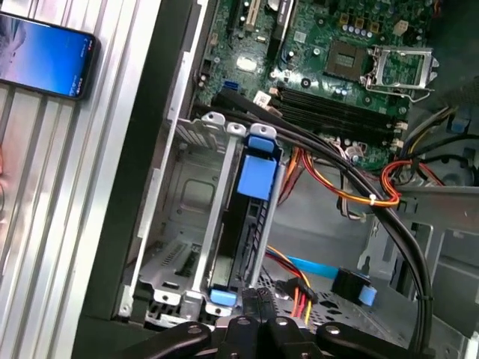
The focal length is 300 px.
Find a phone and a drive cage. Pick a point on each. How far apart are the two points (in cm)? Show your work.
Phone: at (46, 51), depth ~ 33.8 cm
Drive cage: at (187, 224), depth ~ 35.0 cm
Difference across the image ~ 25.8 cm
Depth difference = 35.0 - 33.8 = 1.2 cm
Total distance = sqrt(difference across the image**2 + depth difference**2) = sqrt(25.8**2 + 1.2**2) = 25.8 cm
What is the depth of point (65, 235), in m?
0.350
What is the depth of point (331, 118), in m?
0.337
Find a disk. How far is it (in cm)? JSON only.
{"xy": [254, 179], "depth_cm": 19.8}
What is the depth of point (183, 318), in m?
0.188
